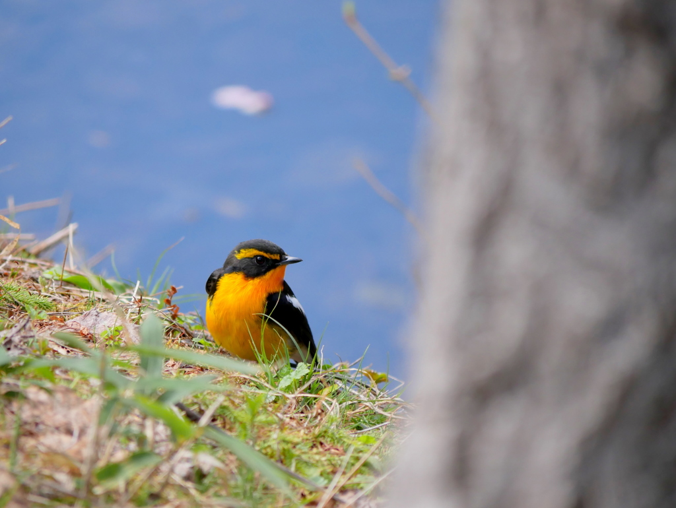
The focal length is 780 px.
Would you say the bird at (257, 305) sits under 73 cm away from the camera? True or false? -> true
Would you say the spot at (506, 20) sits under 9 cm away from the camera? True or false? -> false
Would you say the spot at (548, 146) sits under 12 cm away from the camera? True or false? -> false
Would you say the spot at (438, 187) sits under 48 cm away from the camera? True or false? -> true
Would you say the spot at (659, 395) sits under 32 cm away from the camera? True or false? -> true
